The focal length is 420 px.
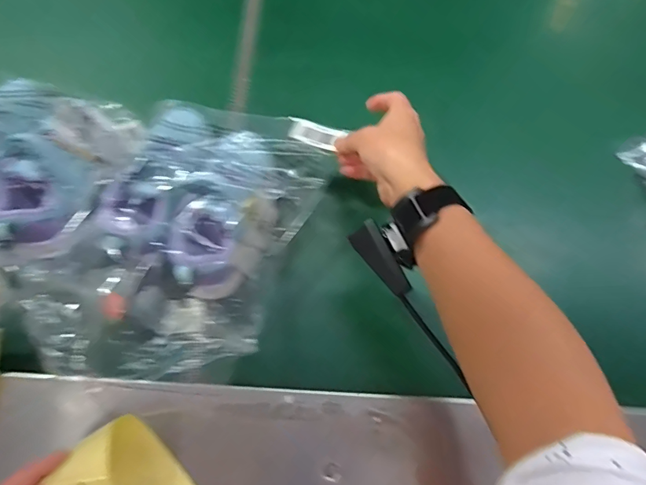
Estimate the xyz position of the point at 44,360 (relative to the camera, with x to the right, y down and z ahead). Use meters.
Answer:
(-0.250, 0.106, 0.369)

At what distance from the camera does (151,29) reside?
2.382ft

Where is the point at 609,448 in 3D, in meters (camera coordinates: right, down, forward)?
(0.146, 0.105, 0.219)

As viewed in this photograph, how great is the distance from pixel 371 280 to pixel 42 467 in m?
0.316

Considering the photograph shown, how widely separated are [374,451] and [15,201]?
0.413 m

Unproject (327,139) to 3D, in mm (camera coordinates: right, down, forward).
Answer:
(4, -111, 460)

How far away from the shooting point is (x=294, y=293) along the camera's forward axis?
43.7cm

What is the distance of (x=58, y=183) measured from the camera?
1.378ft

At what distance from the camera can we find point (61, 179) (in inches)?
16.64

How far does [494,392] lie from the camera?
0.302 meters

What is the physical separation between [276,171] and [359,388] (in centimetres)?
22.9

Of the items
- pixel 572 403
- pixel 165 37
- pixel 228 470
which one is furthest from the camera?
pixel 165 37

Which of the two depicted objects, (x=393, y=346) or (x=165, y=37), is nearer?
(x=393, y=346)

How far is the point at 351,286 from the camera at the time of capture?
43.8 cm

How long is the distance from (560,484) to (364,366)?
7.85 inches

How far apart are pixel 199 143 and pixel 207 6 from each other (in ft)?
1.428

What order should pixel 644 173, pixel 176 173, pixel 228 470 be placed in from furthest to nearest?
1. pixel 644 173
2. pixel 176 173
3. pixel 228 470

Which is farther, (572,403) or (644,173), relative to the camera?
(644,173)

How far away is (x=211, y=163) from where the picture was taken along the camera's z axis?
16.66 inches

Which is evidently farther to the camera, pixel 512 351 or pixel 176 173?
pixel 176 173

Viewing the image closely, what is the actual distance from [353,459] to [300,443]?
0.155ft

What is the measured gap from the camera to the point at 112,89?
2.477 ft

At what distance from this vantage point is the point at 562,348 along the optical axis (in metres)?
0.288
